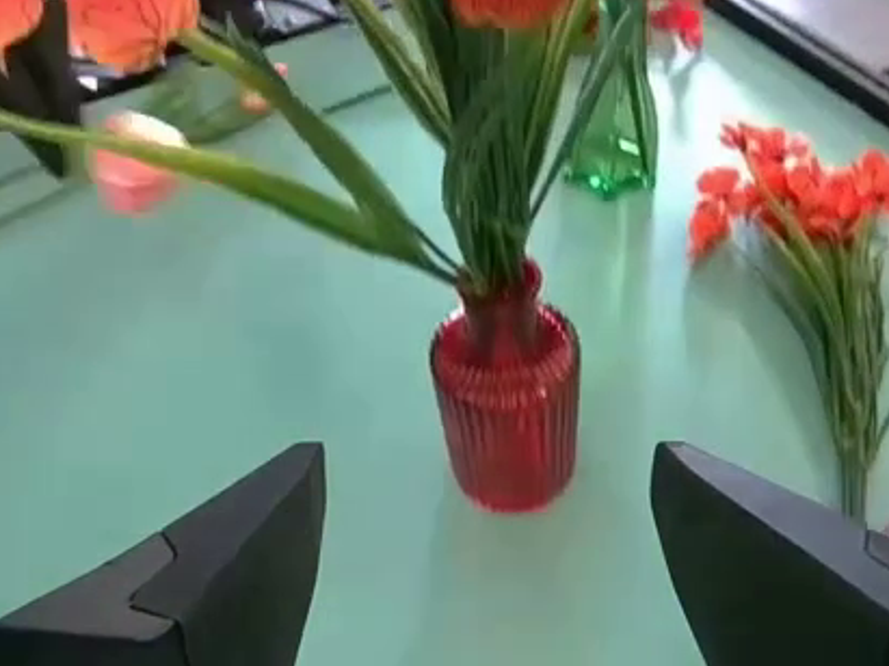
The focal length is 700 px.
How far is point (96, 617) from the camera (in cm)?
5.8
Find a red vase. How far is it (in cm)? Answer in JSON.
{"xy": [502, 351], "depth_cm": 25.6}
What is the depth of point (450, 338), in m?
0.273
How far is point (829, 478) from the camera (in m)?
0.317
